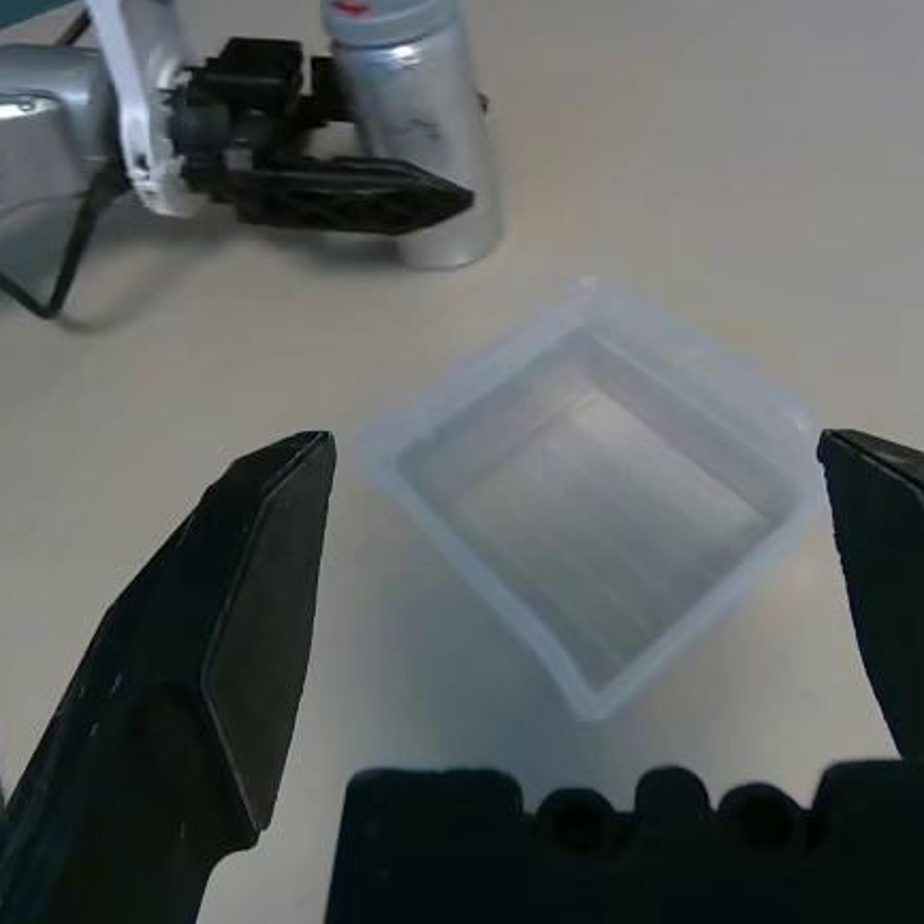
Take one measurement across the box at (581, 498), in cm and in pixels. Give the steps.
True span ≈ 12.5 cm
Edges: (474, 587), (742, 365)
Span in the image = √((742 - 474)² + (587 - 365)²) = 348 px
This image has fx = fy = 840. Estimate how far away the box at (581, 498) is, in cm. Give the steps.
Depth = focal length · true span / span in the image = 840 · 12.5 / 348 = 30.2 cm
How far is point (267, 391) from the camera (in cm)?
35.4
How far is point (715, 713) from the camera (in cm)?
23.7
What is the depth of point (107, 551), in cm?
31.1
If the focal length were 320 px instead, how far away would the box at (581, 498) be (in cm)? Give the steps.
Depth = focal length · true span / span in the image = 320 · 12.5 / 348 = 11.5 cm
